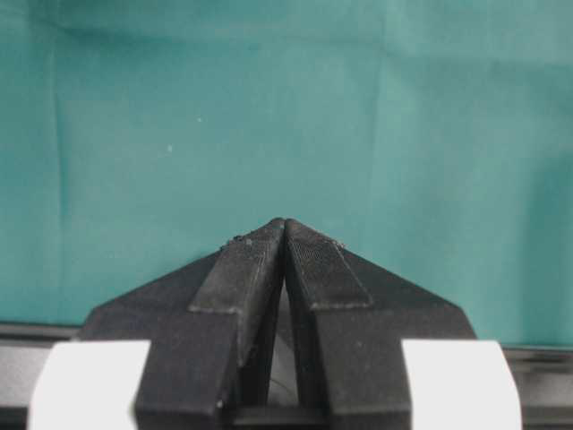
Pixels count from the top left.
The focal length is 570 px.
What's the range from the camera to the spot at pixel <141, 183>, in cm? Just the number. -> 45.3
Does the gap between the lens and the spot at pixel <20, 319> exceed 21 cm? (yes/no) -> yes
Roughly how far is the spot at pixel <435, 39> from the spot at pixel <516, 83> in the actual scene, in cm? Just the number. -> 7.5
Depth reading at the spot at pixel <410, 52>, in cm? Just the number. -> 44.3
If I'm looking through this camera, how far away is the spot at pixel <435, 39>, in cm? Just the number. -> 44.2
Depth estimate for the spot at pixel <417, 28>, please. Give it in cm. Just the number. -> 44.0
